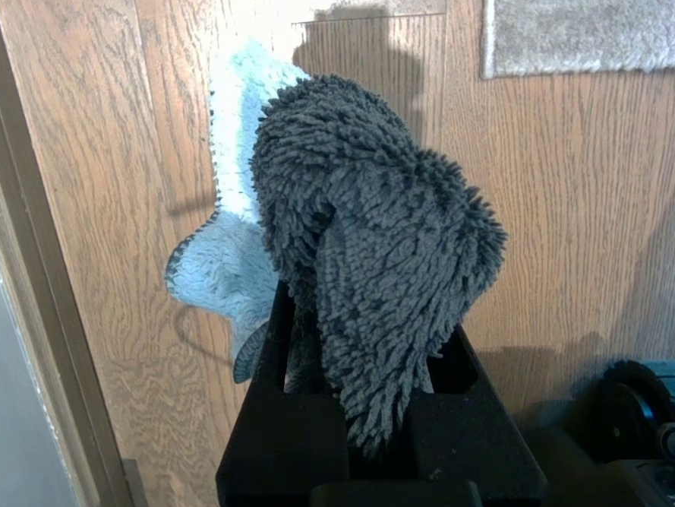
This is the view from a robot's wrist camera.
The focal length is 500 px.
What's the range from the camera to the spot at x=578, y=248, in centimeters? 49.7 cm
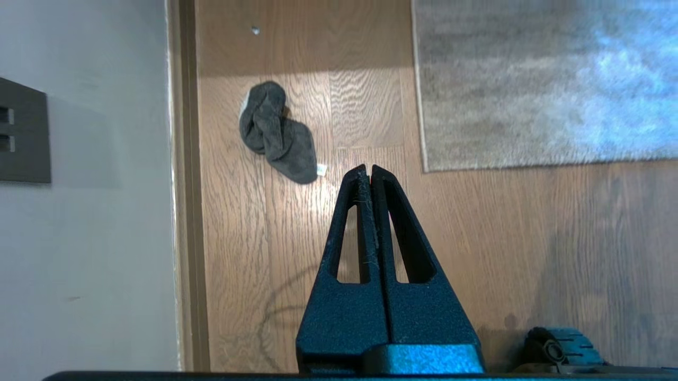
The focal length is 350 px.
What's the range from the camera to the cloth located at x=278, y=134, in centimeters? 55.5 cm
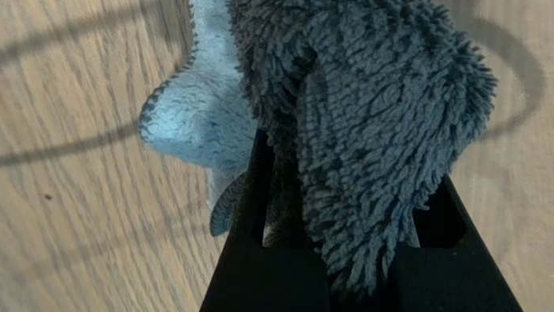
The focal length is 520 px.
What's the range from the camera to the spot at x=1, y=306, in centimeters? 28.3 cm
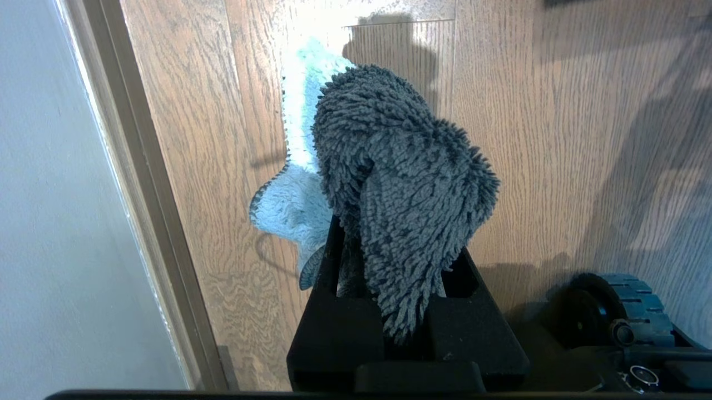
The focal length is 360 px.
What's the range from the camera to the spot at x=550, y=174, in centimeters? 47.1 cm
